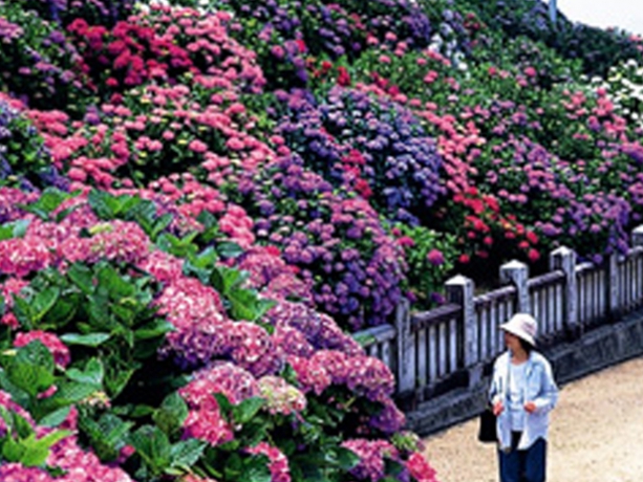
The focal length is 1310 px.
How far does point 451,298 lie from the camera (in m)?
12.4

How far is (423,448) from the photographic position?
5.38 metres

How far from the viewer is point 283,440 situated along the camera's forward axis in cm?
411

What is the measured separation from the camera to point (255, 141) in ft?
43.2

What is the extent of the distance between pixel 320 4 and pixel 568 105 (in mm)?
3968

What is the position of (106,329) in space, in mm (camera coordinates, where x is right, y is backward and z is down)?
(-669, -4064, 276)

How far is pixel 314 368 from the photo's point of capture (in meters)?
4.58

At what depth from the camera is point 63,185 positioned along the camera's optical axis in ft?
35.2

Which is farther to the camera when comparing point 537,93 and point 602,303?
point 537,93

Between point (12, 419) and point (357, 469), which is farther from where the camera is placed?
point (357, 469)

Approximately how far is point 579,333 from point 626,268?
1.73 meters

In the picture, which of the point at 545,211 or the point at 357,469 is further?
the point at 545,211

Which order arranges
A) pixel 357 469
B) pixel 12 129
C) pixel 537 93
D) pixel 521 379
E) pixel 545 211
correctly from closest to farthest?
pixel 357 469
pixel 521 379
pixel 12 129
pixel 545 211
pixel 537 93

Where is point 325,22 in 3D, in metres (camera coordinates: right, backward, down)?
(0.06, -19.37, -3.24)

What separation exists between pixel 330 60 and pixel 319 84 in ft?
8.13

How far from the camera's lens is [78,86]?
45.0ft

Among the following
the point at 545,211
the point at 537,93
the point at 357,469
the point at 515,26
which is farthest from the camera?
the point at 515,26

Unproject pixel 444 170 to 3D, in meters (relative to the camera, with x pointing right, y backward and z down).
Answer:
(1.45, -15.43, -0.84)

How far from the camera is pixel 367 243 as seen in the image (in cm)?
1147

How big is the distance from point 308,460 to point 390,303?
7.21 metres

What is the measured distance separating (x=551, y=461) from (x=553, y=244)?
16.0 ft

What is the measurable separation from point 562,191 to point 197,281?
11671 millimetres

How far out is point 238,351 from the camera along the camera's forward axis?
4.19m
